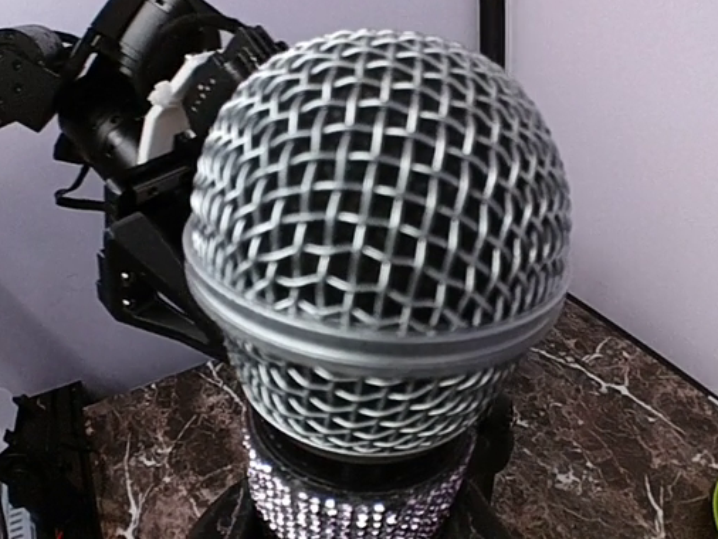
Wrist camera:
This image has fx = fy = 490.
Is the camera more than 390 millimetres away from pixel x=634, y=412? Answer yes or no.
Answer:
yes
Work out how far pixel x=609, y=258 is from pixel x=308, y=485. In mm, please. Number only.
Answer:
690
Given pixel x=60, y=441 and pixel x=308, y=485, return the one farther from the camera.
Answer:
pixel x=60, y=441
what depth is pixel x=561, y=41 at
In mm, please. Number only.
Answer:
589
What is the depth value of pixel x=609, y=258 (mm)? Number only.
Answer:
645
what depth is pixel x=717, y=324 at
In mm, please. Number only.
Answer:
505
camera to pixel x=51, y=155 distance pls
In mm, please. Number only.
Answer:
472
